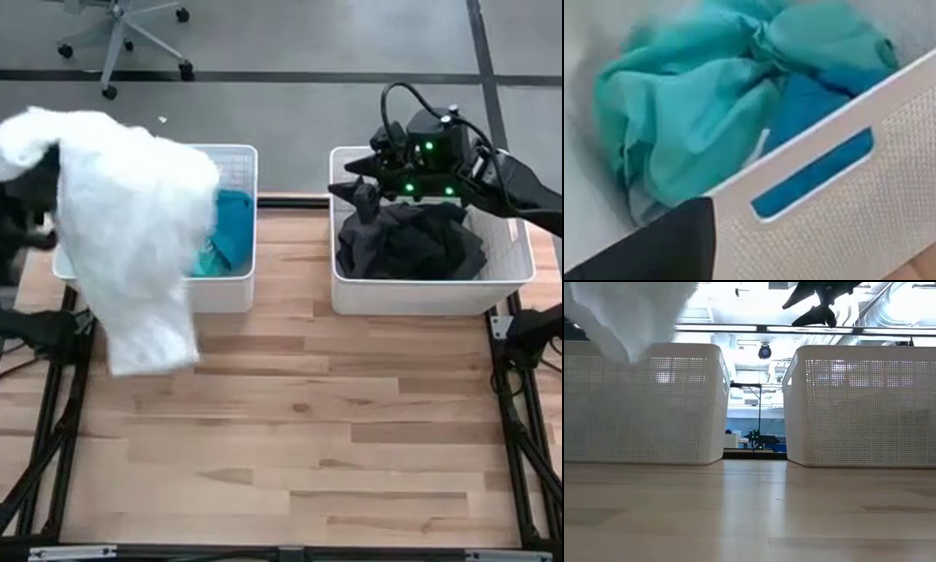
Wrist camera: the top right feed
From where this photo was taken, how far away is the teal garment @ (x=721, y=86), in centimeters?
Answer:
Approximately 46.0cm.
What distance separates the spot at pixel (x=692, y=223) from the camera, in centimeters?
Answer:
Approximately 9.5cm.
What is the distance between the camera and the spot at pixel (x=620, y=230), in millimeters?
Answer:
Approximately 455mm.
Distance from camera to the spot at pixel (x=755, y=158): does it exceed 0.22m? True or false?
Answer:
True.
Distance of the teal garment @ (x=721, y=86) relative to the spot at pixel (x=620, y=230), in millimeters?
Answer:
Approximately 137mm.
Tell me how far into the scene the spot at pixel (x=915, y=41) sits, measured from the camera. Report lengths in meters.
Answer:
Approximately 0.436m.
